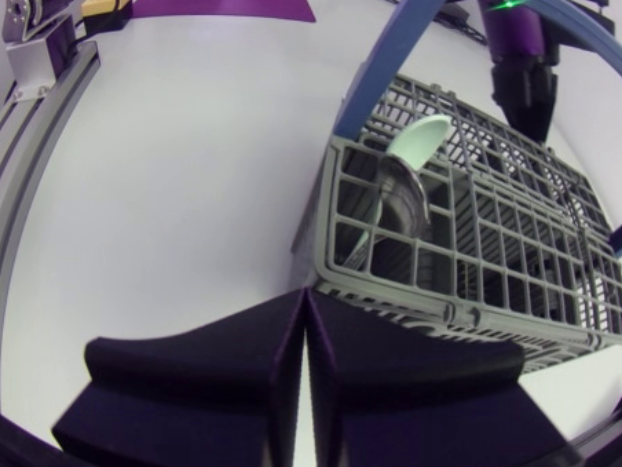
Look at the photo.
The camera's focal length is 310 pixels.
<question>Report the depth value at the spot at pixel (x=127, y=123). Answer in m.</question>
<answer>Along the camera's viewing axis, the spot at pixel (x=127, y=123) is 0.257 meters out.</answer>
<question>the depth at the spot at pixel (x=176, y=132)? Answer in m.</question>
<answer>The distance from the camera to the spot at pixel (x=176, y=132) comes out to 0.264 meters.</answer>
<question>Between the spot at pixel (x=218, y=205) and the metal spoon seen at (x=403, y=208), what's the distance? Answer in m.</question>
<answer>A string stretched from the spot at pixel (x=218, y=205) to the metal spoon seen at (x=403, y=208) would measure 0.164 meters.</answer>
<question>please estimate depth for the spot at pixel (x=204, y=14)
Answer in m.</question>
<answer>The spot at pixel (x=204, y=14) lies at roughly 0.403 meters from the camera.</answer>
